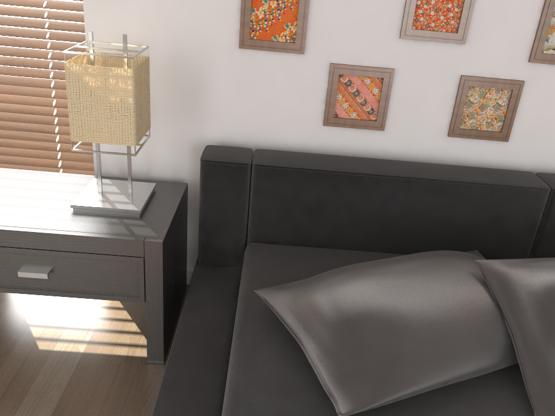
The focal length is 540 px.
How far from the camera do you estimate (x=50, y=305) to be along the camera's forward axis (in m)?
1.83

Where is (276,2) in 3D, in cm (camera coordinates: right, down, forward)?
(0, -61, 159)

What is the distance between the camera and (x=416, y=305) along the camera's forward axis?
48.7 inches

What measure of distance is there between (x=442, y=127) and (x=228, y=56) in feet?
2.38

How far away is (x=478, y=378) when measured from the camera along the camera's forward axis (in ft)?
4.03

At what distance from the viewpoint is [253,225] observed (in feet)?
5.58

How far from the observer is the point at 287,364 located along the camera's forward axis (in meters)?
1.22

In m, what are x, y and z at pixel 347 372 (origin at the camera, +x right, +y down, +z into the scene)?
(0.15, 0.34, 1.13)

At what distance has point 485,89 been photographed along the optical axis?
5.53 ft

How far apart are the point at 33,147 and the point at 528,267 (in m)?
1.78

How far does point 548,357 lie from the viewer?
117 centimetres

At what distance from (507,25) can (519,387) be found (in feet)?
3.42

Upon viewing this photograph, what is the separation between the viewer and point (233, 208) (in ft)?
5.50

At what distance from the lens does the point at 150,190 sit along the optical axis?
1.67 meters

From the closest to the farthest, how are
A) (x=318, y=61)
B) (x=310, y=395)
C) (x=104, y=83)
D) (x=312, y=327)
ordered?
(x=310, y=395) → (x=312, y=327) → (x=104, y=83) → (x=318, y=61)

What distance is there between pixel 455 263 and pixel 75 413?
42.0 inches

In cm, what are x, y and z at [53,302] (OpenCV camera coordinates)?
(-76, 32, 185)

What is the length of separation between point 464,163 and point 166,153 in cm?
100

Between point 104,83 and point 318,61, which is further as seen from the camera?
point 318,61

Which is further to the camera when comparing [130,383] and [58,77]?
[58,77]

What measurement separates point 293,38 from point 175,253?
75 centimetres

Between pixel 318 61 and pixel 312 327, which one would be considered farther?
pixel 318 61

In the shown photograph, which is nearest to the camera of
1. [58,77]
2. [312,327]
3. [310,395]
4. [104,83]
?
[310,395]
